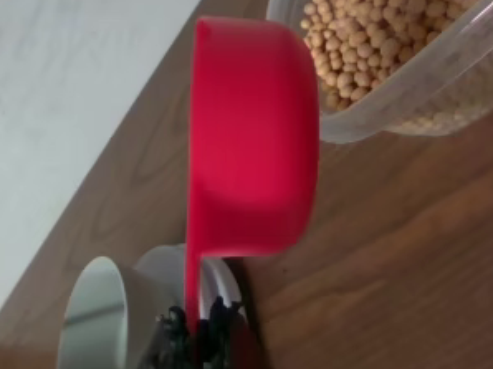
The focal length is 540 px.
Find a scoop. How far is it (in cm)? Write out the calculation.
Position in the image: (253, 101)
Edge pixels: (190, 172), (317, 176)
Apparent size = √((317 − 190)² + (176 − 172)²) = 127 px
Actual size ≈ 2.5 cm
Depth = focal length × actual size / apparent size = 540 × 2.5 / 127 = 10.6 cm
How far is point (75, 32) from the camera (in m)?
0.548
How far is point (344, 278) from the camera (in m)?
0.286
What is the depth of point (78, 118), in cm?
64.2
